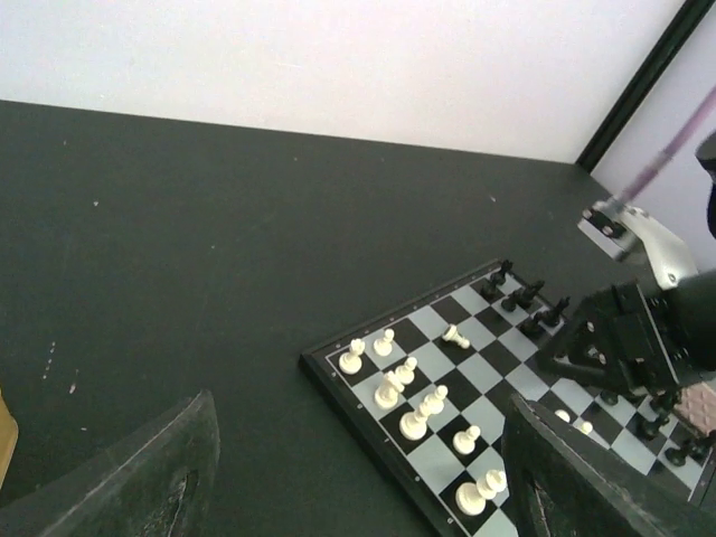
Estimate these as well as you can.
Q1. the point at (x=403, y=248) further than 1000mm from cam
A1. No

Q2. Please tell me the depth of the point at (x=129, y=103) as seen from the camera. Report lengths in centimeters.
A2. 58.1cm from the camera.

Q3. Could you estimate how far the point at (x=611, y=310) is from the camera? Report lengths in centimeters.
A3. The depth is 26.8cm.

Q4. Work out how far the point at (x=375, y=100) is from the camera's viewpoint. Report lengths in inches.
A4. Estimated at 26.9in.

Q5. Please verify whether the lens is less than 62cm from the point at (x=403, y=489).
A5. Yes

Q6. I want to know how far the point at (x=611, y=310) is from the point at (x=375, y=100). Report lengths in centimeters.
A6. My estimate is 52.5cm.

